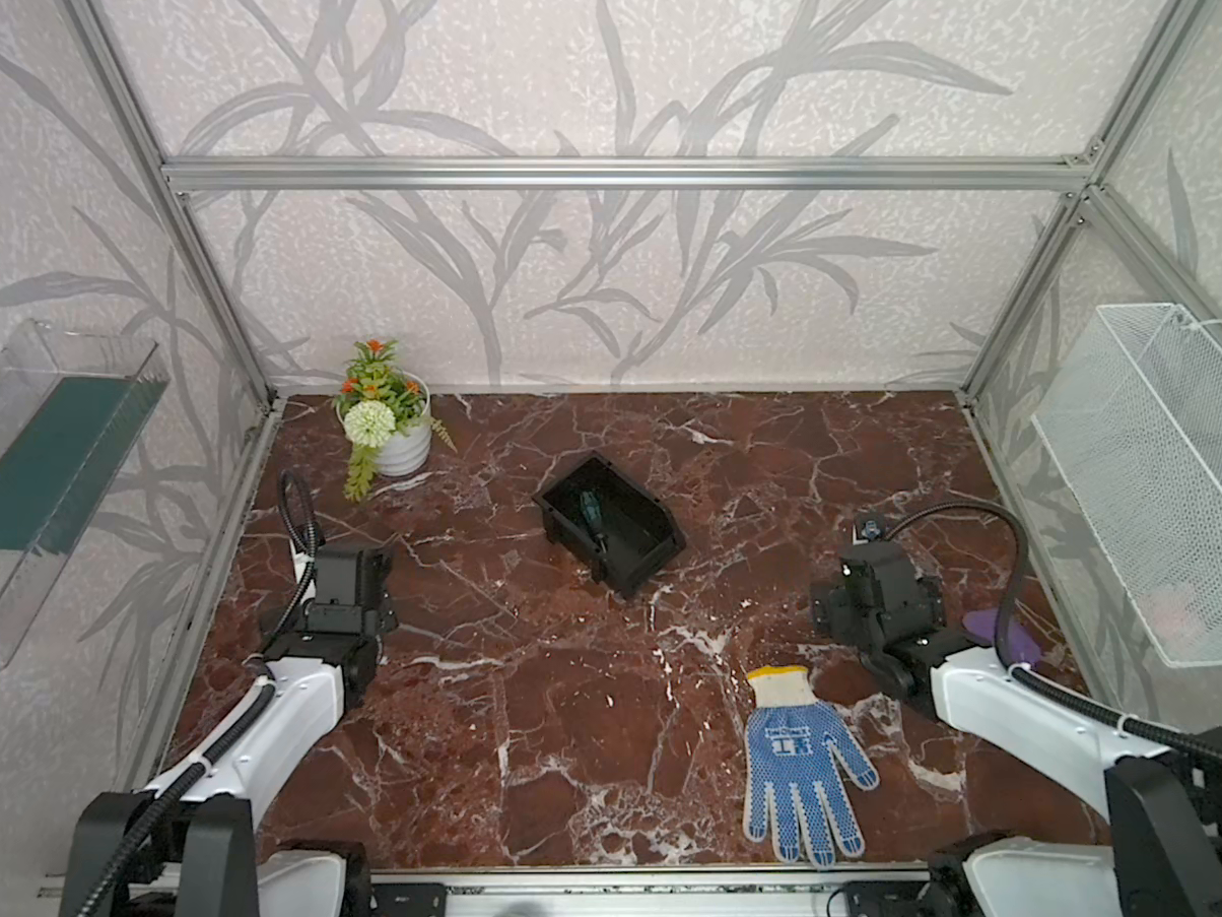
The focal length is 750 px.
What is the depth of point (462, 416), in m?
1.209
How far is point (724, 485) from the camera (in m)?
1.116
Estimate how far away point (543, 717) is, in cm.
89.2
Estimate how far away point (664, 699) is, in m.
0.912
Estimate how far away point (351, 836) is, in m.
0.817
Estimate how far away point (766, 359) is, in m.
1.243
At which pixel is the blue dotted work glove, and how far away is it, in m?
(798, 748), 0.861 m
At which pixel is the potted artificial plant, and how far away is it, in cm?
(382, 409), 99.0 cm
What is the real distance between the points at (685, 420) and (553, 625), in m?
0.410
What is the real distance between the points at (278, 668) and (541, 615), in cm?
42.0
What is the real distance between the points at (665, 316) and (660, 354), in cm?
7.3
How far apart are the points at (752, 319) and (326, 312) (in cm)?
66.6
